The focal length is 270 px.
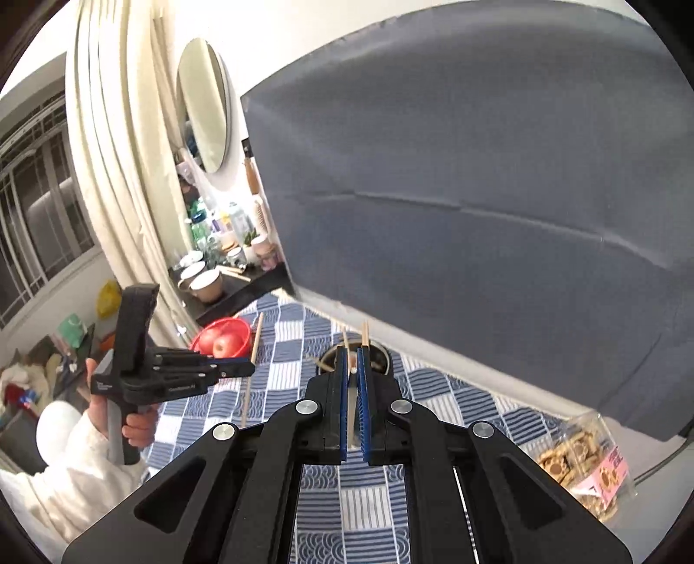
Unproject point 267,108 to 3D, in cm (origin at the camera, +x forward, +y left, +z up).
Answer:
(51.1, 18.7, 42.8)

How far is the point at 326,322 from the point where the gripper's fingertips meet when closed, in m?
0.557

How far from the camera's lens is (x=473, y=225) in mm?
342

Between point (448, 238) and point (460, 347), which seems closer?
point (448, 238)

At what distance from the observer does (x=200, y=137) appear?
39.59 inches

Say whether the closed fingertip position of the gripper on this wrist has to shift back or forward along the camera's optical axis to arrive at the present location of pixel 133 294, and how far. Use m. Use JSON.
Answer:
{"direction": "forward", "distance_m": 0.044}

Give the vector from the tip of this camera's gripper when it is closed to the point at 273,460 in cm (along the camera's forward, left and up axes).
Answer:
(-7.5, 1.9, -0.6)

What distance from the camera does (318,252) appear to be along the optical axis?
0.678 meters

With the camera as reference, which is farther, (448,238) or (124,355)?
(448,238)

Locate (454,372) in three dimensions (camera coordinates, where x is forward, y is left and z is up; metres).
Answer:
(0.485, -0.216, -0.168)

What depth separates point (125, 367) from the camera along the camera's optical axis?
0.169m

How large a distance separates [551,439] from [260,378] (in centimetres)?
60.5

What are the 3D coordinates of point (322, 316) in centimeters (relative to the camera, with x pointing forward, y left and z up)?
(70.4, 6.4, -7.3)

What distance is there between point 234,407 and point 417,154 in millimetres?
585

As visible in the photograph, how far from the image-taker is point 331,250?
24.90 inches

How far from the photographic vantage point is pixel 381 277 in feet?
1.813

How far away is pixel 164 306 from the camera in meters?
1.084

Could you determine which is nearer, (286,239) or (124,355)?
(124,355)

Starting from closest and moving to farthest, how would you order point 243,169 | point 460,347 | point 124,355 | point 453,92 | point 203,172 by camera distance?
point 124,355
point 453,92
point 460,347
point 243,169
point 203,172

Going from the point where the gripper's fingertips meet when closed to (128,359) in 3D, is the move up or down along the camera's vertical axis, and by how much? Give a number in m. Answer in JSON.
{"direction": "down", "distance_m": 0.026}

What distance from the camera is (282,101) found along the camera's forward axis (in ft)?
1.541

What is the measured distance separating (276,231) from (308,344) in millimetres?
369

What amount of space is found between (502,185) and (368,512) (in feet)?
1.622

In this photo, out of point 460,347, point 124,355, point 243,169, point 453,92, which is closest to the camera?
point 124,355

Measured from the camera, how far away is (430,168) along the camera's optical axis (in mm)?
345

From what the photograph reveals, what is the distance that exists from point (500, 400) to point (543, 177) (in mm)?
378

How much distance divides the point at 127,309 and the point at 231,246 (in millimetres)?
838
